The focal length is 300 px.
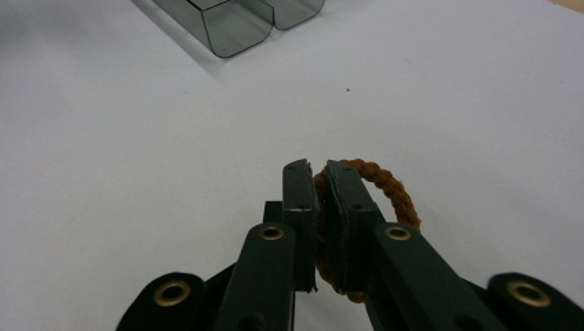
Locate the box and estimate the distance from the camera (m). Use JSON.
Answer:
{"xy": [234, 26], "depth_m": 0.226}

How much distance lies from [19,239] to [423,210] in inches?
8.45

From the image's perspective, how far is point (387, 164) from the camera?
179 millimetres

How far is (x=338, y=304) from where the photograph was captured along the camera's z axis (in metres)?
0.135

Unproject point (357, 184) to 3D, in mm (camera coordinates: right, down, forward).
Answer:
(18, 5, 84)

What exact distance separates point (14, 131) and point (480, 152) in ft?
1.001

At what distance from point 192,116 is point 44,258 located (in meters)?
0.113

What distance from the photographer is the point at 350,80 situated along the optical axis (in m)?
0.224

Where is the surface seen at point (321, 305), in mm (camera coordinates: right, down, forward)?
(14, 63, 135)

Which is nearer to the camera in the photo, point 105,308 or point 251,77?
point 105,308

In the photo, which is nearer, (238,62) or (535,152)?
(535,152)

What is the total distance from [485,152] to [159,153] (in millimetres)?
202

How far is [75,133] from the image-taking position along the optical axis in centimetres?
20.0

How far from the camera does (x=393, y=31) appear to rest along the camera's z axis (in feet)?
0.856

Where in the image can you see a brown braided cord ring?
(393, 185)

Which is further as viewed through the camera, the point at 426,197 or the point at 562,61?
the point at 562,61

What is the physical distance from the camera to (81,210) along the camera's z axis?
16.6cm

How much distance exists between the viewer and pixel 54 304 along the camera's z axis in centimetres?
13.8

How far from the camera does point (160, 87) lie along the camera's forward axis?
22.6 cm
